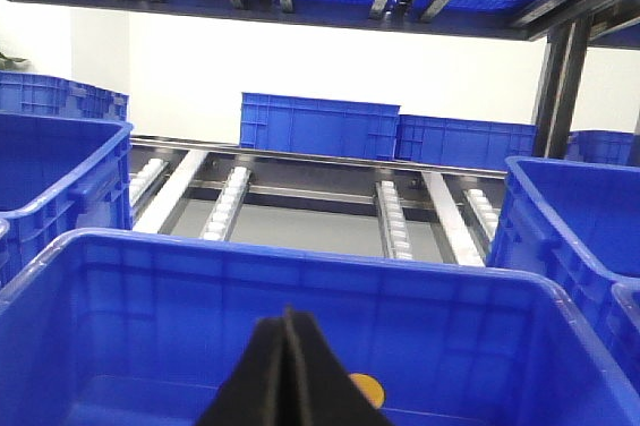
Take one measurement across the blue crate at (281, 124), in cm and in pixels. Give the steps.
Actual span: about 42.6 cm
Edges: (242, 120), (395, 133)
Span in pixels = sqrt((395 - 242)^2 + (133 - 120)^2) = 154 px
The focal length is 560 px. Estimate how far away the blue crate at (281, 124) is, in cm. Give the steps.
Depth = focal length * actual span / span in pixels = 560 * 42.6 / 154 = 154.9 cm
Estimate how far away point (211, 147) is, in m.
1.201
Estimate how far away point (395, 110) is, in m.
1.542
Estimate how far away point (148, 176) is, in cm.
108.5
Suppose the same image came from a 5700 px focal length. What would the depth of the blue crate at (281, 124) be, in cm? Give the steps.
Depth = focal length * actual span / span in pixels = 5700 * 42.6 / 154 = 1576.8 cm
